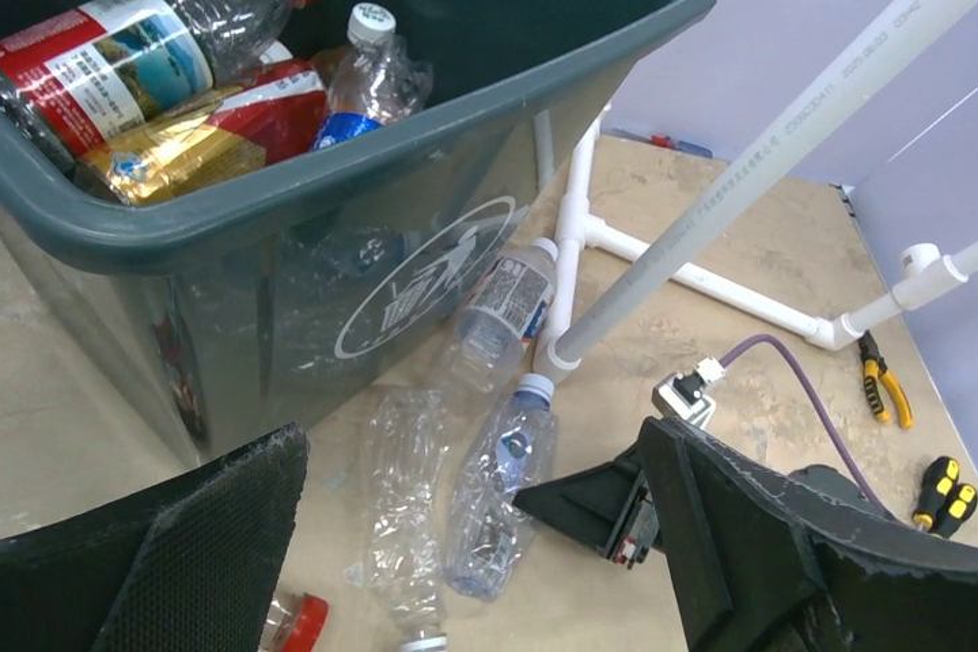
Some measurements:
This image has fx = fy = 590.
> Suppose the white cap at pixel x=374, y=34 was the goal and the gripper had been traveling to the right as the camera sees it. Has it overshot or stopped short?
Overshot.
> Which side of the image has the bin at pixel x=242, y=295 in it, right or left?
Left.
